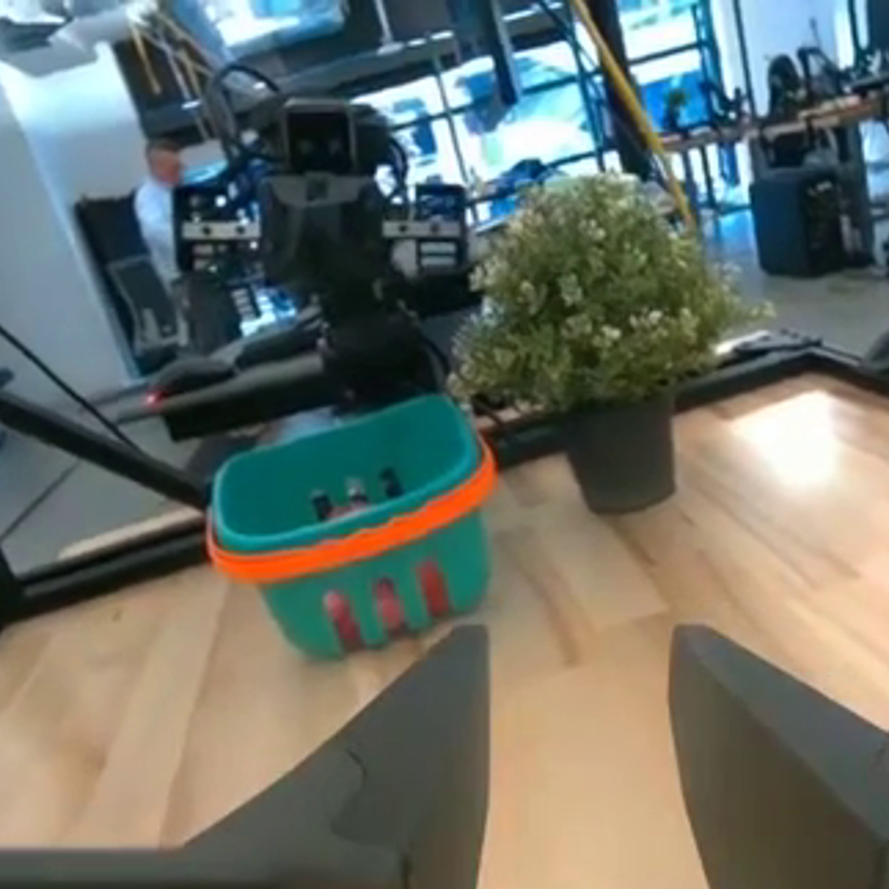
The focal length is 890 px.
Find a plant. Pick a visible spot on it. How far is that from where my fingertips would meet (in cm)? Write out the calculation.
Where the fingertips would meet: at (594, 653), depth ≈ 10.9 cm
Plant: at (609, 315), depth ≈ 52.6 cm
Ahead = object depth − fingertip depth = 52.6 − 10.9 = 41.7 cm
Right of the fingertips ≈ 5.0 cm
Down from the fingertips ≈ -12.9 cm
Total distance = √(ahead² + right² + down²) = √(41.7² + 5.0² + (-12.9)²) = 43.9 cm
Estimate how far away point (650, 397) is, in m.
0.581
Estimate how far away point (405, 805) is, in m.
0.063
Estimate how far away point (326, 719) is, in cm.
47.3
